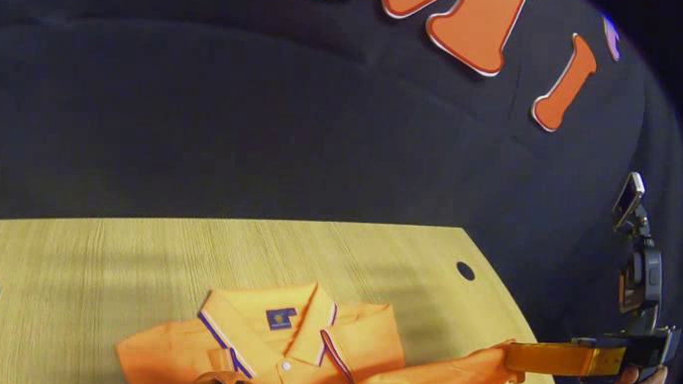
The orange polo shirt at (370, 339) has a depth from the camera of 0.388 meters.
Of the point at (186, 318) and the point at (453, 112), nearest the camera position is the point at (186, 318).
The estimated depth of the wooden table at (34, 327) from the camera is 0.189 meters.
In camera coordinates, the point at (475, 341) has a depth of 0.488 meters.
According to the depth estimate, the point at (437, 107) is 0.435 meters from the camera.
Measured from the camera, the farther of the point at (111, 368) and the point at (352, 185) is the point at (352, 185).
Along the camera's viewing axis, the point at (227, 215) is 0.466 meters out.
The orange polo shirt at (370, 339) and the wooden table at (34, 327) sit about 0.427 meters from each other.
